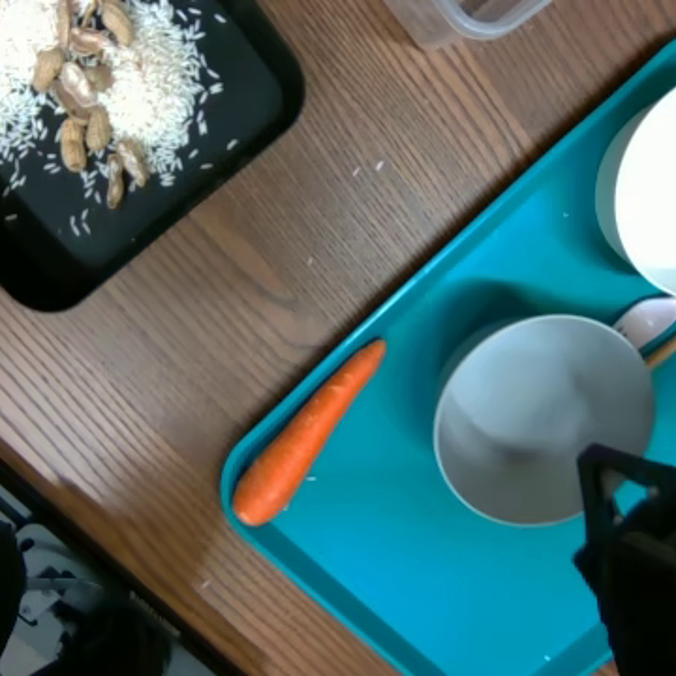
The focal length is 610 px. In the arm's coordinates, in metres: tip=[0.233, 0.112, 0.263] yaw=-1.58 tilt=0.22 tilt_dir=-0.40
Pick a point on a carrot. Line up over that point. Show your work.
Carrot: pixel (271, 479)
Where the gripper would land: (274, 281)
Offset right in the picture ≈ -0.003 m
Offset up in the picture ≈ -0.113 m
Picture right, in the arm's axes = (cos(yaw), sin(yaw)) = (cos(-1.58), sin(-1.58)) = (-0.009, -1.000)
Picture up, in the arm's axes = (-sin(yaw), cos(yaw)) = (1.000, -0.009)
Move = offset right × picture right + offset up × picture up = -0.003 × (-0.009, -1.000) + (-0.113) × (1.000, -0.009) = (-0.113, 0.004) m
New position = tip + move = (0.233, 0.112) + (-0.113, 0.004) = (0.120, 0.116) m
Distance to move = √((-0.113)² + 0.004²) = 0.113 m
Lined up to begin with (within 0.02 m)? 0.113 ≥ 0.02, so no
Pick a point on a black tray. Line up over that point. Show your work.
Black tray: pixel (51, 263)
Where the gripper would land: (274, 281)
Offset right in the picture ≈ -0.126 m
Offset up in the picture ≈ 0.011 m
Picture right, in the arm's axes = (cos(yaw), sin(yaw)) = (cos(-1.58), sin(-1.58)) = (-0.009, -1.000)
Picture up, in the arm's axes = (-sin(yaw), cos(yaw)) = (1.000, -0.009)
Move = offset right × picture right + offset up × picture up = -0.126 × (-0.009, -1.000) + 0.011 × (1.000, -0.009) = (0.012, 0.126) m
New position = tip + move = (0.233, 0.112) + (0.012, 0.126) = (0.245, 0.238) m
Distance to move = √(0.012² + 0.126²) = 0.127 m
Lined up to begin with (within 0.02 m)? 0.127 ≥ 0.02, so no
